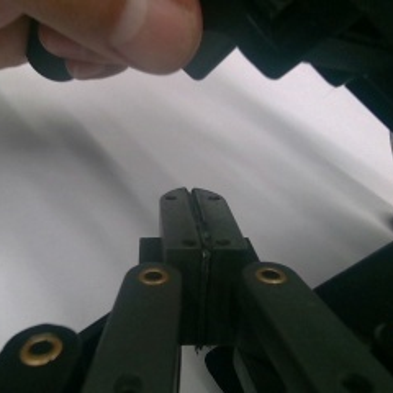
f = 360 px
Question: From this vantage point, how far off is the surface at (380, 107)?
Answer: 101 millimetres.

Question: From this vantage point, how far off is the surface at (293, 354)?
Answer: 52 millimetres.

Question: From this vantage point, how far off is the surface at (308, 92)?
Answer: 231 millimetres.

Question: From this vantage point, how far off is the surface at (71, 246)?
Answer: 132 millimetres.

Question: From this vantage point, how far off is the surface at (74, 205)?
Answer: 144 millimetres.

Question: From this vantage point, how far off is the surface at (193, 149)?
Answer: 179 millimetres.

